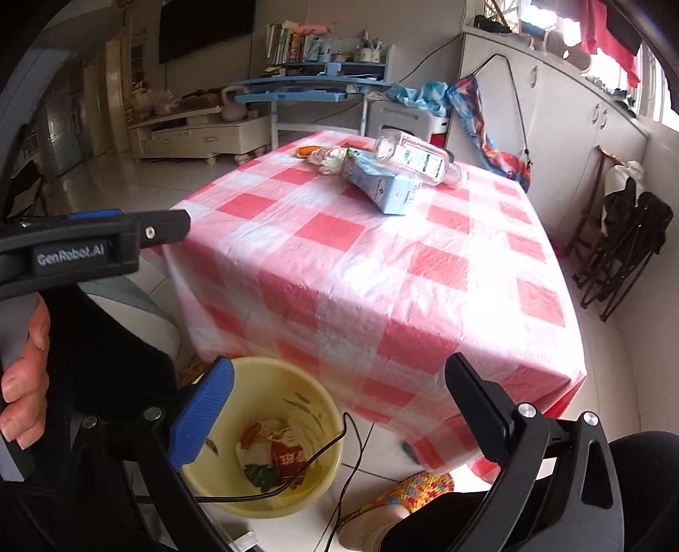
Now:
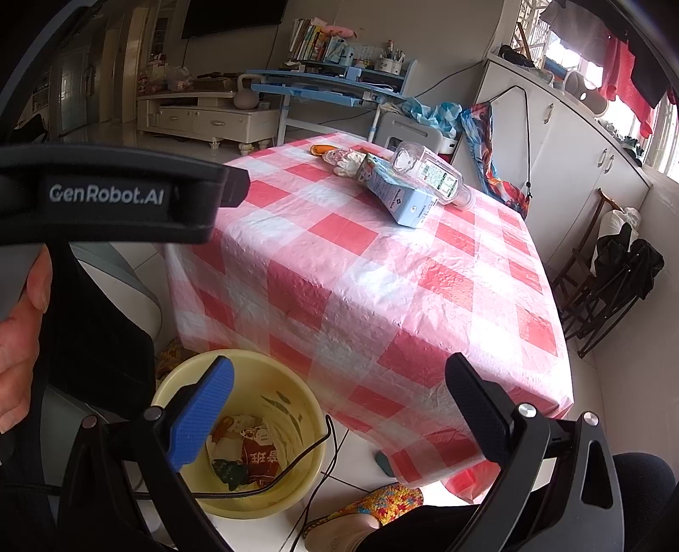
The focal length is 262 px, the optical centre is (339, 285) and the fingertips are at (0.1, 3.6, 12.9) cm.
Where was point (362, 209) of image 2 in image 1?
[349, 204]
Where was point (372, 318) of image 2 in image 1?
[360, 312]
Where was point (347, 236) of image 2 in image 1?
[334, 234]
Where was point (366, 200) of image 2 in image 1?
[353, 194]
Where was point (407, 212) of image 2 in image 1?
[391, 200]
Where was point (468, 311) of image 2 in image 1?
[462, 292]
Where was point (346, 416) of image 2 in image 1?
[364, 409]
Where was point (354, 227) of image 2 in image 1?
[342, 224]
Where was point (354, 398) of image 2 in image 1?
[367, 391]
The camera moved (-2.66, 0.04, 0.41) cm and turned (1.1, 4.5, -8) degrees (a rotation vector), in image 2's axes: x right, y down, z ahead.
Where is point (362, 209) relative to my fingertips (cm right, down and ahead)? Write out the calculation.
Match in image 1: (349, 204)
Lens distortion: small
With the camera's turn undone = (349, 204) rotated by (-1.1, -4.5, 8) degrees = (339, 210)
Shift in x = 339 - 362 = -23 px
Pixels from centre = 339 - 339 = 0 px
Depth = (focal length * move right - pixels from centre * move ahead) / shift = (262 * (-2.66) - 0 * 0.41) / (-23) = (-696.92 - 0) / (-23) = -696.92 / (-23) = 30.3 cm
Right of the camera ≈ 2.8 cm
Down from the camera ≈ -9.1 cm
Offset = (right, down, depth) - fingertips = (2.8, -9.1, 30.3) - (0.1, 3.6, 12.9) = (2.7, -12.7, 17.4) cm
Would the fingertips close on that exact spot? no
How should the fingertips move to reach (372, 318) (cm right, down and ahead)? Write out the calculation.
Match in image 1: (360, 312)
Lens distortion: small
With the camera's turn undone = (360, 312) rotated by (-1.1, -4.5, 8) degrees = (335, 318)
Shift in x = 335 - 372 = -37 px
Pixels from centre = 335 - 339 = -4 px
Depth = (focal length * move right - pixels from centre * move ahead) / shift = (262 * (-2.66) - (-4) * 0.41) / (-37) = (-696.92 - (-1.64)) / (-37) = -695.28 / (-37) = 18.8 cm
Right of the camera = (x - centre x) * depth / focal length = (372 - 339) * 18.8 / 262 = 2.4 cm
Down from the camera = (y - centre y) * depth / focal length = (318 - 285) * 18.8 / 262 = 2.4 cm
Offset = (right, down, depth) - fingertips = (2.4, 2.4, 18.8) - (0.1, 3.6, 12.9) = (2.3, -1.2, 5.9) cm
Would the fingertips close on that exact spot? no
